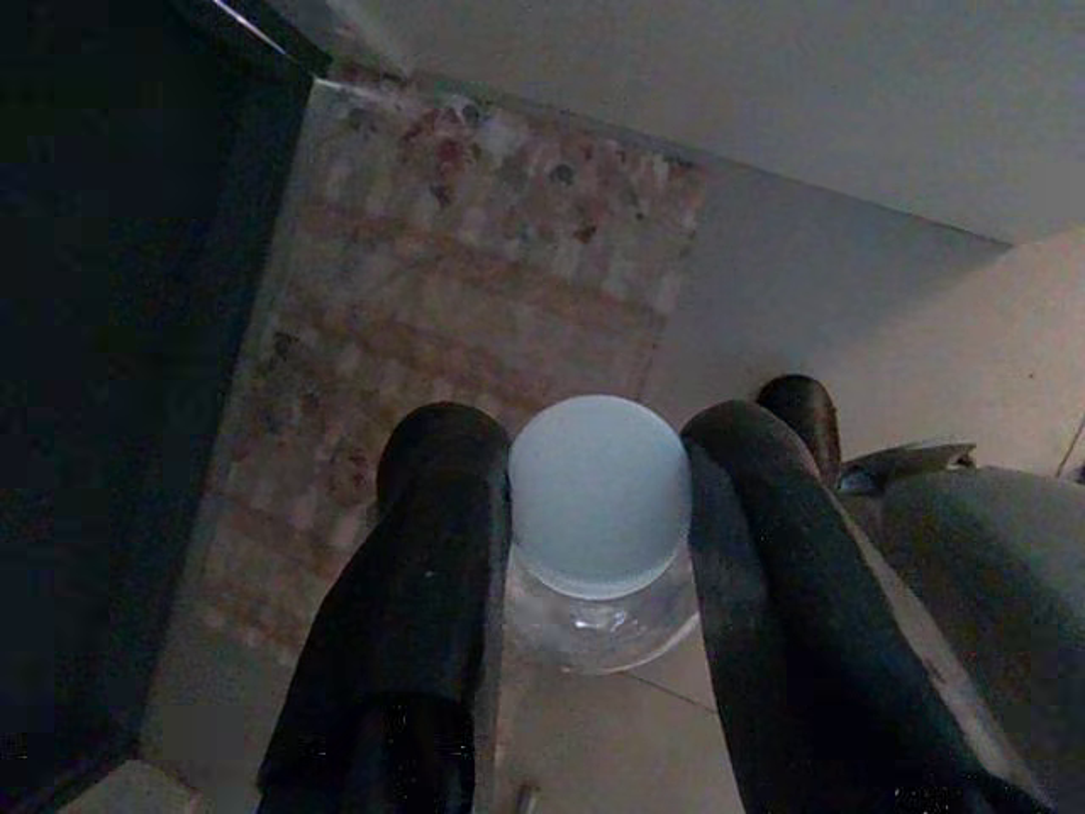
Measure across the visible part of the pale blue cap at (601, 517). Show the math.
Actual size ≈ 2.8 cm
Opposite edges: (594, 395), (607, 598)
Size in the image = √((607 − 594)² + (598 − 395)²) = 203 px
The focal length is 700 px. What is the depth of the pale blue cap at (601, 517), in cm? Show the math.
Distance = focal length × actual size / size in the image = 700 × 2.8 / 203 = 9.7 cm
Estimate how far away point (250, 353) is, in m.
0.77
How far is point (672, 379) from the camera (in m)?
0.66
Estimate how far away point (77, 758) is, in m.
0.79
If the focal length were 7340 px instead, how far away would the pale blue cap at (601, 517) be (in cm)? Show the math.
Distance = focal length × actual size / size in the image = 7340 × 2.8 / 203 = 101.2 cm
